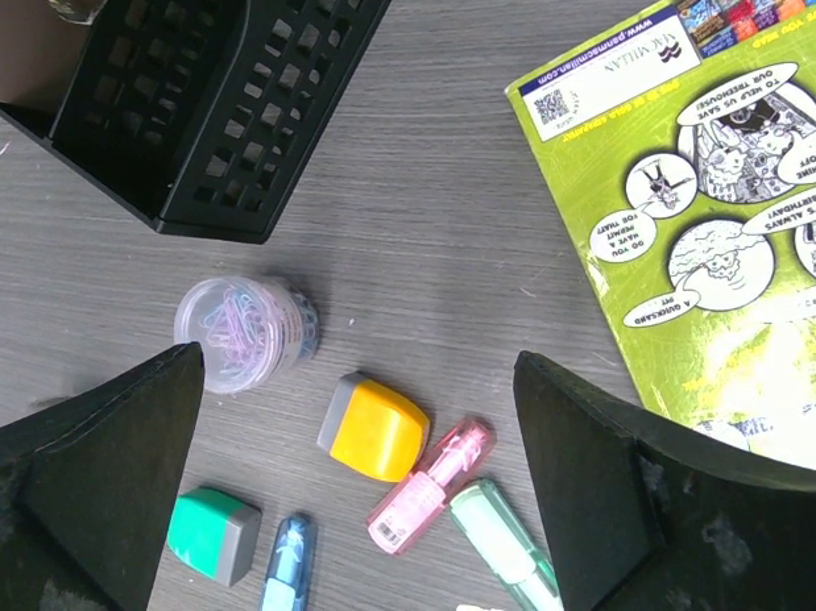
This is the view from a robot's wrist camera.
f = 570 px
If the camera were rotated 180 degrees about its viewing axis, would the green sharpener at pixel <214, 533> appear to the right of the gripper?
yes

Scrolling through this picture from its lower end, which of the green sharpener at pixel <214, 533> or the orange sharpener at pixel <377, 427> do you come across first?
the green sharpener

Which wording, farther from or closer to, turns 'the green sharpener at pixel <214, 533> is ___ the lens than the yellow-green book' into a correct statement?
farther from

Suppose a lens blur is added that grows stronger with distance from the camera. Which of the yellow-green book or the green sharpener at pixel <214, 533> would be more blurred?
the green sharpener

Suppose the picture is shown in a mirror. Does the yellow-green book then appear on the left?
yes

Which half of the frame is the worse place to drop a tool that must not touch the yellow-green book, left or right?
right

